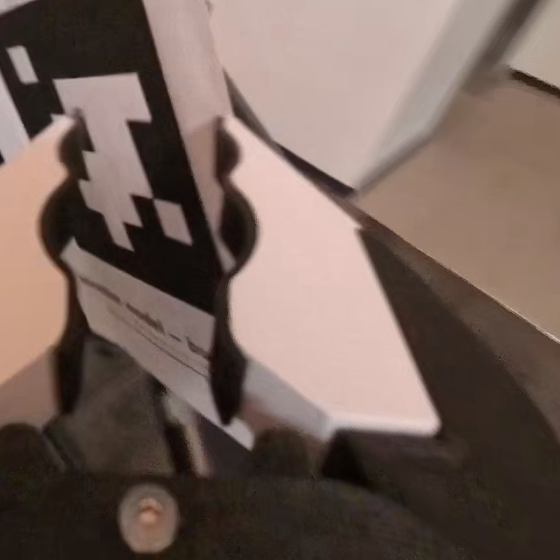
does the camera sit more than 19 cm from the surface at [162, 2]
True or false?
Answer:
false
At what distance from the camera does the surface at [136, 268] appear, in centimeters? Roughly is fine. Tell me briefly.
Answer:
From the viewpoint of this photo, the surface at [136, 268] is 23 cm away.
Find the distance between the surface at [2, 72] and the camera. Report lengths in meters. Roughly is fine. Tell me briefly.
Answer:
Relative to the camera, the surface at [2, 72] sits at a depth of 0.21 m.
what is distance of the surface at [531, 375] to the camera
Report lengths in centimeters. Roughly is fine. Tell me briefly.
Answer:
The surface at [531, 375] lies at roughly 212 cm from the camera.
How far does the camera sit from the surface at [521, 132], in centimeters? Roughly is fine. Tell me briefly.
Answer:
In camera coordinates, the surface at [521, 132] has a depth of 361 cm.
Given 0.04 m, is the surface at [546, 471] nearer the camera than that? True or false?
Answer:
false
